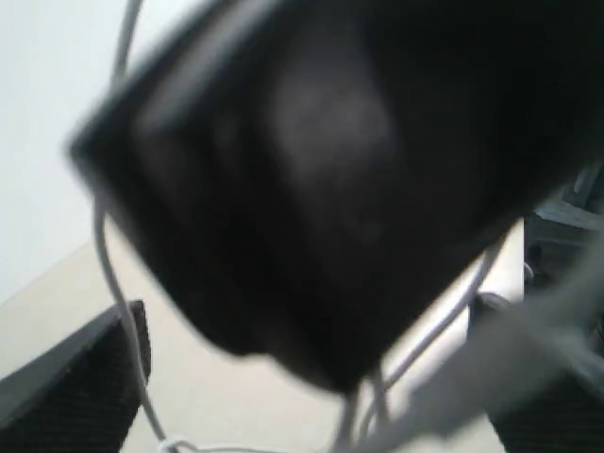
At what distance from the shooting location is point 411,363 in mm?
579

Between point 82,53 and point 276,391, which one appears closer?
point 276,391

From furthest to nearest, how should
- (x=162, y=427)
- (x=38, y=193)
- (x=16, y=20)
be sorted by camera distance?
(x=38, y=193), (x=16, y=20), (x=162, y=427)

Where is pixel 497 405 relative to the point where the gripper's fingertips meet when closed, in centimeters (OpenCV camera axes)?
(4.3, 1.4, -1.3)

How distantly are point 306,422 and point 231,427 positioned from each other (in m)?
0.082

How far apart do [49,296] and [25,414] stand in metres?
0.729

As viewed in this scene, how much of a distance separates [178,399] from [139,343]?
0.486 meters

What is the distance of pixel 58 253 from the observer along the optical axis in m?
0.771

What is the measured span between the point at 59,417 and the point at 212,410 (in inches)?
19.67

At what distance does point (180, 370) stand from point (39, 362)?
538 millimetres

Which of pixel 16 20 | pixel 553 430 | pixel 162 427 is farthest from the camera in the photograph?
pixel 16 20

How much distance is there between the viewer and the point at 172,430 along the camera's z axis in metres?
0.514

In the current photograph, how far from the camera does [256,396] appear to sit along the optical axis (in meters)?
0.548

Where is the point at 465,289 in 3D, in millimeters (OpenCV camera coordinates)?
(245, 125, 692)

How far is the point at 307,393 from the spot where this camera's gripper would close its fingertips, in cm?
47.1

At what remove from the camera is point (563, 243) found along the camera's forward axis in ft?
6.800

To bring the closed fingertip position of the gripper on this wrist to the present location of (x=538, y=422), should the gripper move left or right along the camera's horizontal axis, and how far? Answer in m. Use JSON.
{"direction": "right", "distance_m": 0.043}

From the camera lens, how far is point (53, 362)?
0.283 ft

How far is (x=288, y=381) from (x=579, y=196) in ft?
4.979

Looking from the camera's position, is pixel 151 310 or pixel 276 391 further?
pixel 151 310

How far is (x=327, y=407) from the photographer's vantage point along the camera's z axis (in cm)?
53.3

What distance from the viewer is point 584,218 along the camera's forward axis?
1911mm

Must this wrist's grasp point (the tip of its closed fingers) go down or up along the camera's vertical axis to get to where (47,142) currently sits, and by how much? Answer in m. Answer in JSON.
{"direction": "up", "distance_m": 0.126}

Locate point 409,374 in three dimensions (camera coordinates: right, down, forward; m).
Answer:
(0.131, 0.205, 0.566)

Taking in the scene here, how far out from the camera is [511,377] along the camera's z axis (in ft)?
0.319

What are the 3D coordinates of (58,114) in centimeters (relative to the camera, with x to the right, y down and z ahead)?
(-37.1, -13.9, 71.8)

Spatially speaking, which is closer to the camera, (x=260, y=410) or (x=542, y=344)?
(x=542, y=344)
